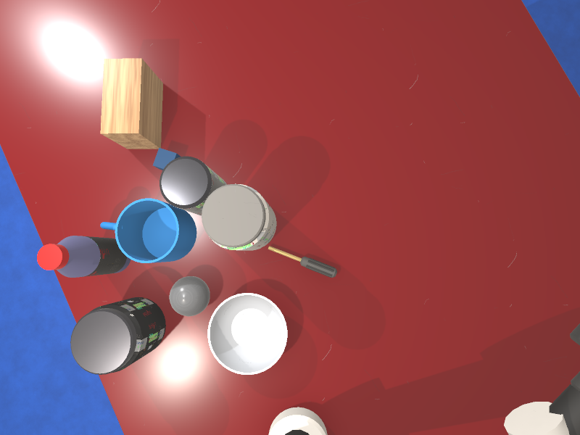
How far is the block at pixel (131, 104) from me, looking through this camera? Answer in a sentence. The camera is 53.9 centimeters from the block at pixel (131, 104).
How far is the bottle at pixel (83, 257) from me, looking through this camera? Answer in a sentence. The camera is 48.4 centimeters from the bottle at pixel (83, 257).
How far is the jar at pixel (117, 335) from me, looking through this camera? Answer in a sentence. The camera is 48.1 centimeters from the jar at pixel (117, 335).
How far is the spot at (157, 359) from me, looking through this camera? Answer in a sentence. The camera is 58.7 centimeters from the spot at (157, 359).
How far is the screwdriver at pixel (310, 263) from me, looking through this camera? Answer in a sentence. The camera is 57.5 centimeters from the screwdriver at pixel (310, 263).
